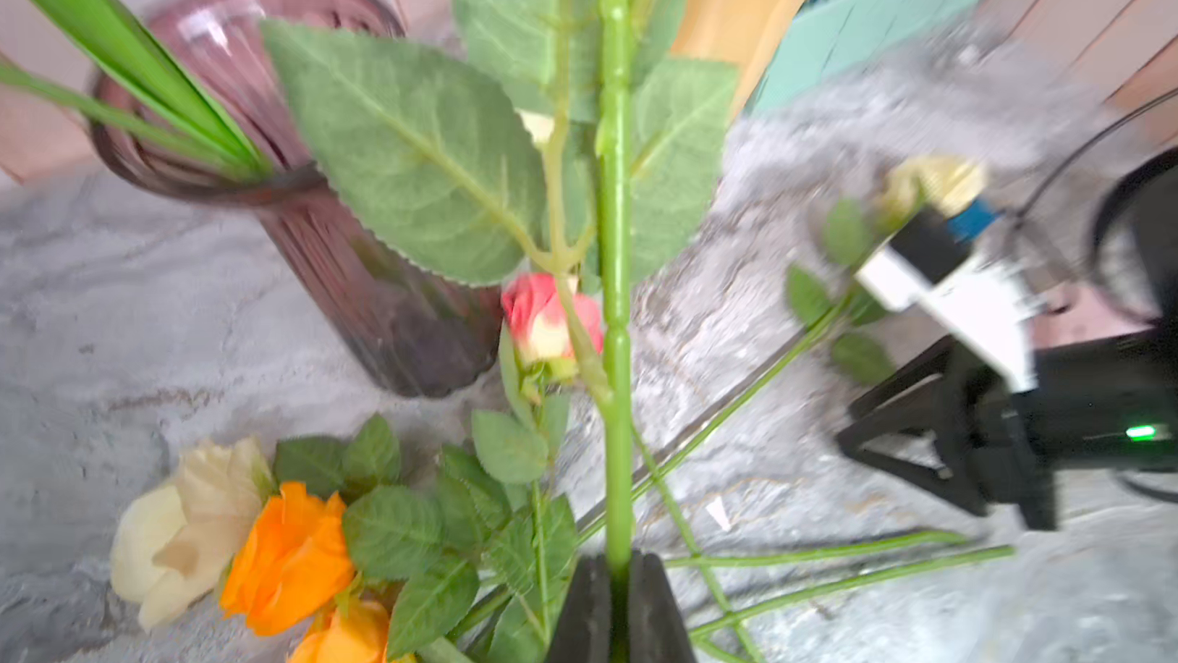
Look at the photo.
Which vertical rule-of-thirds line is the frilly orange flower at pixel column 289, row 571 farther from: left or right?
right
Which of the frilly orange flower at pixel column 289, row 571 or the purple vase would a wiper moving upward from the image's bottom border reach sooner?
the frilly orange flower
